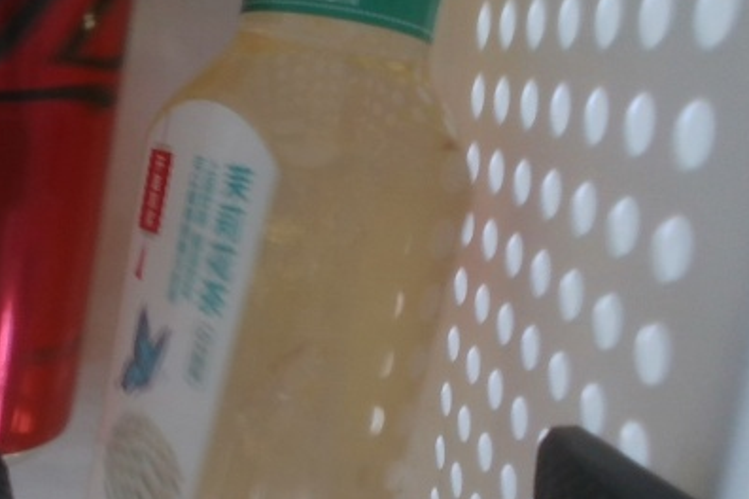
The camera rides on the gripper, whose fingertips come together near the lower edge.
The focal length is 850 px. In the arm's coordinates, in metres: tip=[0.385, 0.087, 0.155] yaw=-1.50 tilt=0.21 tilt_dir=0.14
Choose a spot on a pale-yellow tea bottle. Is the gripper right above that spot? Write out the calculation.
Pale-yellow tea bottle: pixel (273, 307)
Going straight down, the gripper lands at: (283, 385)
Gap right in the picture ≈ -0.002 m
Gap up in the picture ≈ 0.016 m
Picture right, in the arm's axes = (cos(yaw), sin(yaw)) = (cos(-1.50), sin(-1.50)) = (0.071, -0.997)
Picture up, in the arm's axes = (-sin(yaw), cos(yaw)) = (0.997, 0.071)
Move = gap right * picture right + gap up * picture up = -0.002 * (0.071, -0.997) + 0.016 * (0.997, 0.071) = (0.016, 0.003) m
Target = tip + move = (0.385, 0.087) + (0.016, 0.003) = (0.401, 0.090) m
Length of the move = sqrt(0.016^2 + 0.003^2) = 0.016 m
Lined up (within 0.02 m)? 0.016 < 0.02, so yes
